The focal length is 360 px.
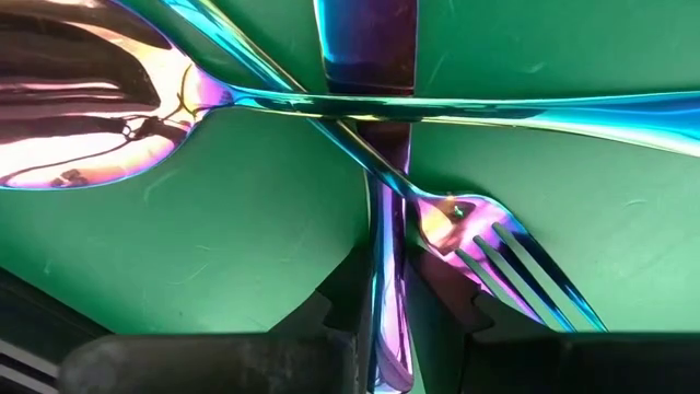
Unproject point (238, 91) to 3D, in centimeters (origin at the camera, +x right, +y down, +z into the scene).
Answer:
(-2.6, -2.5, 8.2)

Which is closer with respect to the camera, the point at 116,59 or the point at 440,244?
the point at 116,59

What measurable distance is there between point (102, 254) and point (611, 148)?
5.95 inches

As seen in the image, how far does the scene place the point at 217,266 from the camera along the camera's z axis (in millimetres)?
118

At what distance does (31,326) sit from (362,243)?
4.65 inches

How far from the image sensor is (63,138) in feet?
0.290

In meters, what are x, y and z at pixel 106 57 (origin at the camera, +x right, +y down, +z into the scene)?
(-0.054, -0.032, 0.077)

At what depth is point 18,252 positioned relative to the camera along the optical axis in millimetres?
109

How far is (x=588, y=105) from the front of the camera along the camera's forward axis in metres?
0.084

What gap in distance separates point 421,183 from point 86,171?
3.54 inches

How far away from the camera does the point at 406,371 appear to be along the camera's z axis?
0.110 meters

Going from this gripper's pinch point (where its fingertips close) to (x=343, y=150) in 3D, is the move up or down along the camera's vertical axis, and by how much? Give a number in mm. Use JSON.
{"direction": "up", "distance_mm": 32}

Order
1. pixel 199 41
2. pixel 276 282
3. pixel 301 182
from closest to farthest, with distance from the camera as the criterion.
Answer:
pixel 199 41, pixel 301 182, pixel 276 282

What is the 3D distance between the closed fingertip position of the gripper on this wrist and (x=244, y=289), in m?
0.052

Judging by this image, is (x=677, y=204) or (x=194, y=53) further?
(x=677, y=204)

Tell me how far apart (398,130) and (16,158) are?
0.326 feet

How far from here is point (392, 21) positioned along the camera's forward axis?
0.247 ft

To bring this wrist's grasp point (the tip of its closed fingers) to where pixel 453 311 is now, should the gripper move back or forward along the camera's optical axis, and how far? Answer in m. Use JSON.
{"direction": "back", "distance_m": 0.045}

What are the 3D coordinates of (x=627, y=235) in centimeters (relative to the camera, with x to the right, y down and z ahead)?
(8.5, 1.1, 10.9)

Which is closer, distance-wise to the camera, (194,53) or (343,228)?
(194,53)

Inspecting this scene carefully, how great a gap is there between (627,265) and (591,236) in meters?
0.023

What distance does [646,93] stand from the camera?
8.3 cm

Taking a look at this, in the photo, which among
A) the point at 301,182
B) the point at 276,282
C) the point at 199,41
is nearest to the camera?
the point at 199,41

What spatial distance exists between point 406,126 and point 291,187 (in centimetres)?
3.5

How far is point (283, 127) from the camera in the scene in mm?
87

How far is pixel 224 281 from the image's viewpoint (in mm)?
122

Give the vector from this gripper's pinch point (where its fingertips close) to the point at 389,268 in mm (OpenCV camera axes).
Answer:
(1, 1, -7)
